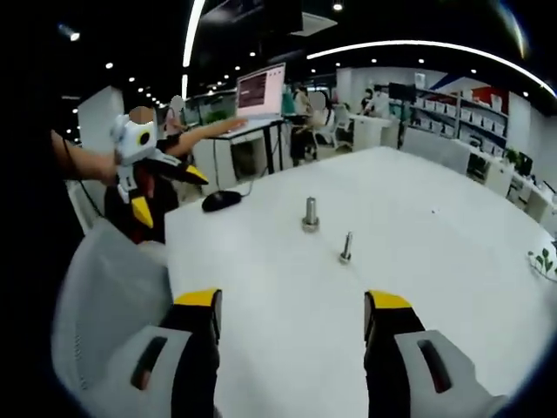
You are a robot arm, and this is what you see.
**Question:** Please report the distance between the lens and the point at x=291, y=163. In meters, please. Tell me briefly.
**Answer:** 2.366 m, roughly.

**Question:** Please report the distance between the lens and the point at x=281, y=59. In meters, please. Tell me briefly.
**Answer:** 3.404 m, roughly.

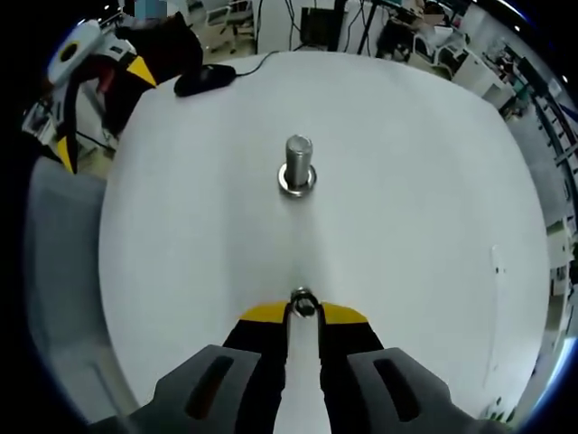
**Question:** Please report the distance between the lens and the point at x=353, y=226. In meters, please. Tell me briefly.
**Answer:** 0.177 m, roughly.

**Question:** Please report the distance between the lens and the point at x=297, y=354. In meters, please. Tell me briefly.
**Answer:** 0.142 m, roughly.

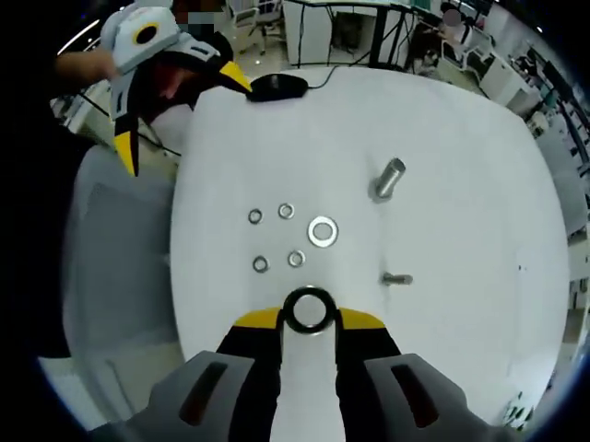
**Question:** Please report the distance between the lens and the point at x=461, y=191. In meters, please. Tell me briefly.
**Answer:** 0.226 m, roughly.

**Question:** Please report the distance between the lens and the point at x=218, y=278. In meters, please. Tell me briefly.
**Answer:** 0.214 m, roughly.

